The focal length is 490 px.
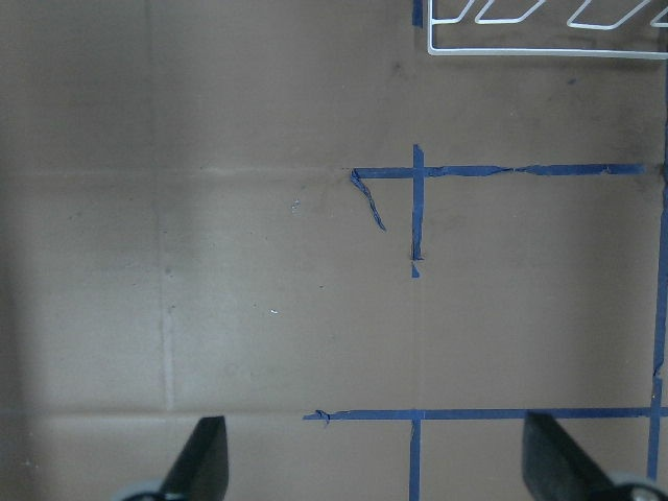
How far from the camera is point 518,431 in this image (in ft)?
1.595

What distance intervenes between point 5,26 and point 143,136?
6.52 inches

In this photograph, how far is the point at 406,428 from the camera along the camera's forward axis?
0.487 metres

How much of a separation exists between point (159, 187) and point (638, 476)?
0.557 meters

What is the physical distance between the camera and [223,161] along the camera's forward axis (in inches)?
18.30

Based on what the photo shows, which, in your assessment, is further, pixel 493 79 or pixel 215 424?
pixel 493 79

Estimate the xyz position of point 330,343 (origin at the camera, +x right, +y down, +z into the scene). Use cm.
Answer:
(-0.6, 9.2, 48.0)

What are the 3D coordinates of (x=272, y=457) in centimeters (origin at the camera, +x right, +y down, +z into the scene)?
(-6.4, 21.0, 49.2)

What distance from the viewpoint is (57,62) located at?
1.502 ft

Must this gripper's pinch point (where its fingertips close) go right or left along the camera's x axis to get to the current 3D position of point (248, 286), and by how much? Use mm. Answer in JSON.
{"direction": "left", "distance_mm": 97}

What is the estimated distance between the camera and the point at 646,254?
468mm

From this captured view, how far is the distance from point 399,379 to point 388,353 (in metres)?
0.029

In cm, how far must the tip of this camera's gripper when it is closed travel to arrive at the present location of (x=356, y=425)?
34.8

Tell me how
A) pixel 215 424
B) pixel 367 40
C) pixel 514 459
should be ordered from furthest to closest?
1. pixel 514 459
2. pixel 367 40
3. pixel 215 424

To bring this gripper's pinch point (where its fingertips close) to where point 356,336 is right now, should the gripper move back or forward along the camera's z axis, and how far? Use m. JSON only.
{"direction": "forward", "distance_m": 0.319}

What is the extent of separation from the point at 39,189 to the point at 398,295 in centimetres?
36.4

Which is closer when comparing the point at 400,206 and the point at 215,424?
the point at 215,424

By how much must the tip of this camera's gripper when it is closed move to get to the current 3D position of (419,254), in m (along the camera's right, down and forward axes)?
(0.069, -0.054, 0.311)

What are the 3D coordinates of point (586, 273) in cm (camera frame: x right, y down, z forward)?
(24.2, 2.3, 47.1)

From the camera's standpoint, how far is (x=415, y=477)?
0.492 m

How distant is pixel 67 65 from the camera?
1.503 ft

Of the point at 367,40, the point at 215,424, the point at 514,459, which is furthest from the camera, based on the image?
the point at 514,459

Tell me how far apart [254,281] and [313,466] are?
0.649ft

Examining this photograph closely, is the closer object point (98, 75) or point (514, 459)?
point (98, 75)

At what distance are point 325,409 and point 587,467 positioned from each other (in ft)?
1.298

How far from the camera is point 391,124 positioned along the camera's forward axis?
1.508 feet

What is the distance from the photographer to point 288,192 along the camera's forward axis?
0.467 metres
